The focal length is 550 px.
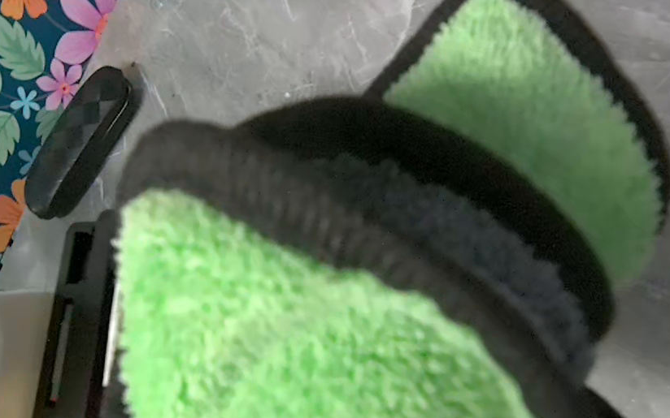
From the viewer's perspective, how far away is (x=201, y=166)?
0.06 metres

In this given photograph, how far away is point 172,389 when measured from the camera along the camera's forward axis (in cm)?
6.5

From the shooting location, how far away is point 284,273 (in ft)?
0.20

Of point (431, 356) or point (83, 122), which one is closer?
point (431, 356)

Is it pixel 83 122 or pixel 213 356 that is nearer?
pixel 213 356

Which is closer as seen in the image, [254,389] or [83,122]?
[254,389]

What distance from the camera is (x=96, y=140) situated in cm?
53.1

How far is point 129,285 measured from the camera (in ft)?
0.22

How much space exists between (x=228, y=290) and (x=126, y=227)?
0.64 inches

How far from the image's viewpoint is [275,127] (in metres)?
0.08

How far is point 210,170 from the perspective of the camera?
0.209ft

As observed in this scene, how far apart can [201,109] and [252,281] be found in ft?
1.54

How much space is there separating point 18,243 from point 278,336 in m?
0.64

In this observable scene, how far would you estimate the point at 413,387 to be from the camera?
5.7 centimetres

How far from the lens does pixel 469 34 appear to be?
3.83 inches

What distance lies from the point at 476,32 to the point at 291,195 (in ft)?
0.17

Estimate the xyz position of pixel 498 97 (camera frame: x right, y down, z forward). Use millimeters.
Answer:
(26, -16, 93)

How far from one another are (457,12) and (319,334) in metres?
0.06

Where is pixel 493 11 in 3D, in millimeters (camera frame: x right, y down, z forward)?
(26, -30, 97)

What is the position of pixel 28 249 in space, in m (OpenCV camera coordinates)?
(-0.337, 0.042, 0.578)

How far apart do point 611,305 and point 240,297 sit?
0.06 m
